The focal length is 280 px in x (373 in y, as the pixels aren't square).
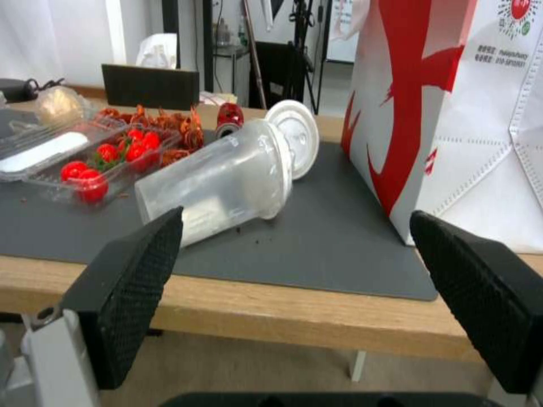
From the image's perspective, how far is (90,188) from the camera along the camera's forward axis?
33.1cm

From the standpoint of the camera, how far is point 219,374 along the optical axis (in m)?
1.026

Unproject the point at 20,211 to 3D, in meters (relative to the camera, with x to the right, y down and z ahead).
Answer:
(-0.292, 0.006, 0.314)

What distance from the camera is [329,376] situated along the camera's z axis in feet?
3.478

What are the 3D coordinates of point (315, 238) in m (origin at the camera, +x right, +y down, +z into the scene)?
(0.048, 0.029, 0.315)

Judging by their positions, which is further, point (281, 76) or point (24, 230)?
point (281, 76)

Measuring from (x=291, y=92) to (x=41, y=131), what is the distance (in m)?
1.877

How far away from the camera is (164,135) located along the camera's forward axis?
485mm

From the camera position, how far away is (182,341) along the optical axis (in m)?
1.121

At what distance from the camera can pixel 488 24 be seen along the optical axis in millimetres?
236

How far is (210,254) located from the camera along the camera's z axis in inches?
11.11

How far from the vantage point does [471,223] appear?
29.9 centimetres

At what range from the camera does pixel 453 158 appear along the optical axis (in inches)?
10.83

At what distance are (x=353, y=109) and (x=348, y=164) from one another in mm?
73

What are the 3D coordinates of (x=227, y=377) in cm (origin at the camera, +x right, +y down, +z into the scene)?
(-16.9, 48.2, 102.1)

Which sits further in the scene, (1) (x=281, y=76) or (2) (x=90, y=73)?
(1) (x=281, y=76)

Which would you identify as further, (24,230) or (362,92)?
(362,92)

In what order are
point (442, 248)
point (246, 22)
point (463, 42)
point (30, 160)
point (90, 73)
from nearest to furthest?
1. point (442, 248)
2. point (463, 42)
3. point (30, 160)
4. point (90, 73)
5. point (246, 22)

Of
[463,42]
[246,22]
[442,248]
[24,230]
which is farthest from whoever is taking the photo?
[246,22]

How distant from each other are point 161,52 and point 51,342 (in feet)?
2.636

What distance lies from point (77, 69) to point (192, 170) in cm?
74.9

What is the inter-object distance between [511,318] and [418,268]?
22.7 cm

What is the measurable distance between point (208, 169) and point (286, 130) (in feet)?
0.571
